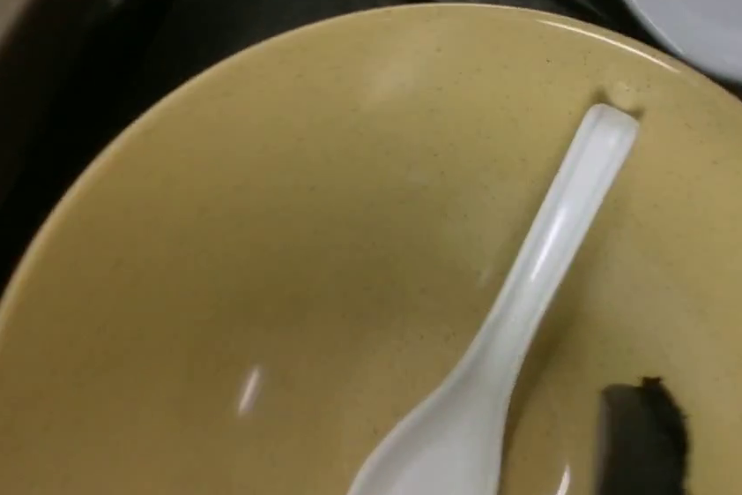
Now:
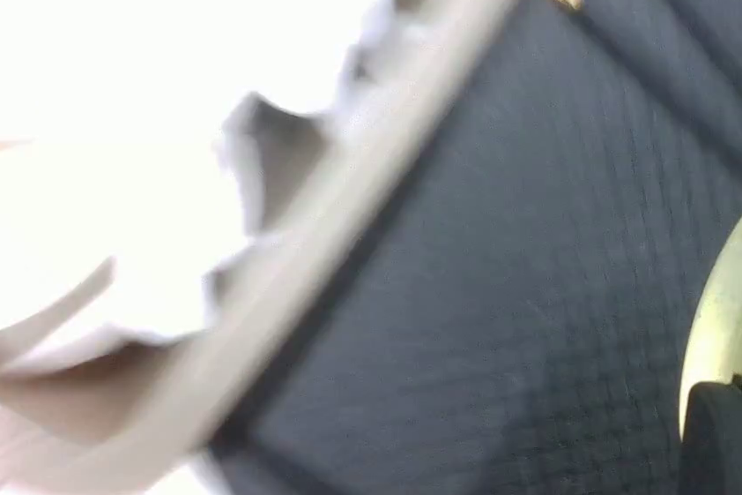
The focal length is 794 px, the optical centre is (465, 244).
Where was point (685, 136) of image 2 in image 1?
hidden
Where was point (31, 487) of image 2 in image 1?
out of view
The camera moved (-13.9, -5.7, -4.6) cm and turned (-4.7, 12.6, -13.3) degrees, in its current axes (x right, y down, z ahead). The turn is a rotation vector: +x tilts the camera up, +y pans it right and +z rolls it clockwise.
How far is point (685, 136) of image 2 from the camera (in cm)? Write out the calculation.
In image 1: hidden, so can't triangulate
Depth ~ 34.0 cm
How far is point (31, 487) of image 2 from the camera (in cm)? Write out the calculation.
In image 1: out of view, so can't triangulate
Depth ~ 26.4 cm
